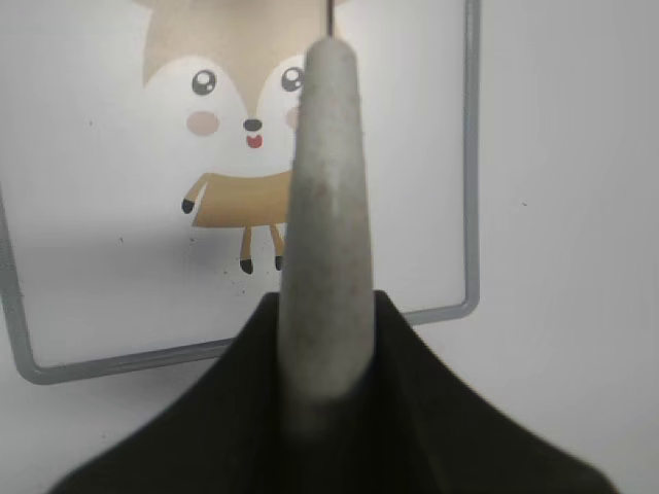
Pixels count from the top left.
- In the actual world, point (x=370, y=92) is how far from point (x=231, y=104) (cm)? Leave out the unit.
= 6.5
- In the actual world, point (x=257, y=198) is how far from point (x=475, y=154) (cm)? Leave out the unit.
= 11.2
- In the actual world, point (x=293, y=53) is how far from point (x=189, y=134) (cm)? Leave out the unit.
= 6.0
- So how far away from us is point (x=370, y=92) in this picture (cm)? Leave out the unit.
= 24.1
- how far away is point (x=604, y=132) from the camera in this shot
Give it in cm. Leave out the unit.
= 27.1
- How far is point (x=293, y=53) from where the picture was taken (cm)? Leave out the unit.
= 23.0
